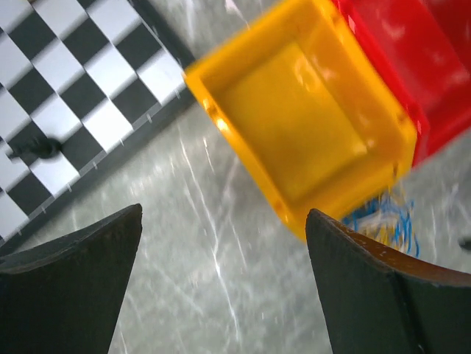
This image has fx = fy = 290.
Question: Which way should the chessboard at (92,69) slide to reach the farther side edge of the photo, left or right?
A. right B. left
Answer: A

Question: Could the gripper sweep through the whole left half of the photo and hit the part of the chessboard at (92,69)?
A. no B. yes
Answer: B

